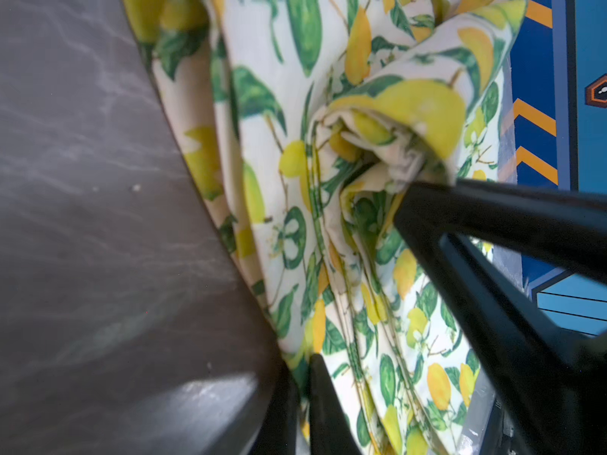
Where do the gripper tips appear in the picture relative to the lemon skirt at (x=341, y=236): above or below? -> The gripper tips appear below the lemon skirt at (x=341, y=236) in the picture.
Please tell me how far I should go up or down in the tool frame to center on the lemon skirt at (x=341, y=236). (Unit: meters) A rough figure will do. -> Move 0.04 meters up.
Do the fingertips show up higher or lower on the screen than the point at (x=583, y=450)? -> The fingertips are higher in the photo.
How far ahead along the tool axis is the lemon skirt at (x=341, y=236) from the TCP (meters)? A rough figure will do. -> Around 0.02 meters to go.
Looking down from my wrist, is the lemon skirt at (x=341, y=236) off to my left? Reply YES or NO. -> NO
